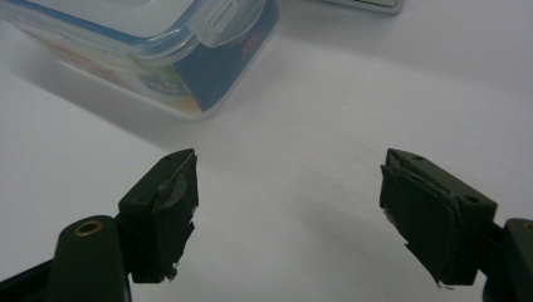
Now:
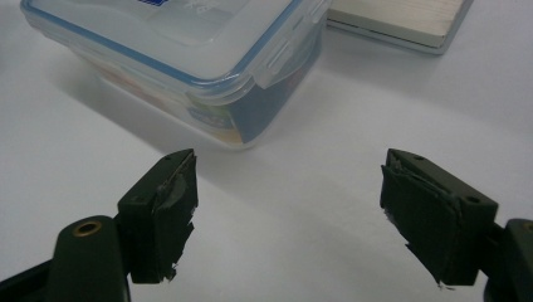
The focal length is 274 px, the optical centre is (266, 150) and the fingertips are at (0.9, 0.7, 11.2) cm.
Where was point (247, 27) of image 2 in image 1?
out of view
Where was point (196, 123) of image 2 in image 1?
[153, 95]
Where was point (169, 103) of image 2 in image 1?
[121, 74]
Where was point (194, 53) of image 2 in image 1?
[134, 14]
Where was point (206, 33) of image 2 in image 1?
out of view
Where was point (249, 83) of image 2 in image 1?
[192, 40]
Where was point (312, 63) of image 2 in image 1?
[269, 30]
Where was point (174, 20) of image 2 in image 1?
out of view
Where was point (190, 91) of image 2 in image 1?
[131, 51]
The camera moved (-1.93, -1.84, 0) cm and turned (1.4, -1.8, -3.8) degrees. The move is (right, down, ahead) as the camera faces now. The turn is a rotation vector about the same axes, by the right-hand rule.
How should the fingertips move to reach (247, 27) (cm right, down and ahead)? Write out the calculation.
Same point in image 1: out of view, so can't triangulate
Depth by eye ≈ 13.5 cm
Right of the camera = (x − centre x) × depth ÷ focal length = (247 − 266) × 13.5 ÷ 274 = -0.9 cm
Down from the camera = (y − centre y) × depth ÷ focal length = (27 − 150) × 13.5 ÷ 274 = -6.1 cm
Offset = (right, down, depth) − fingertips = (-0.9, -6.1, 13.5) − (0.9, 0.7, 11.2) = (-1.8, -6.8, 2.3) cm
Would closing now pinch that exact spot? no
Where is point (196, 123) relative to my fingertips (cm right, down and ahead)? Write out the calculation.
Same point in image 1: (153, 95)
Lens distortion: small
Without the rotation = (153, 95) rotated by (-1.4, 1.8, 3.8) degrees = (167, 96)
Disparity in x = 167 − 196 = -29 px
Pixels from centre = 167 − 266 = -99 px
Depth = (focal length × move right − pixels from centre × move ahead) ÷ disparity = (274 × (-1.93) − (-99) × 0) ÷ (-29) = (-528.82 − 0) ÷ (-29) = -528.82 ÷ (-29) = 18.2 cm
Right of the camera = (x − centre x) × depth ÷ focal length = (196 − 266) × 18.2 ÷ 274 = -4.6 cm
Down from the camera = (y − centre y) × depth ÷ focal length = (123 − 150) × 18.2 ÷ 274 = -1.8 cm
Offset = (right, down, depth) − fingertips = (-4.6, -1.8, 18.2) − (0.9, 0.7, 11.2) = (-5.5, -2.5, 7.0) cm
Would closing now pinch that exact spot? no
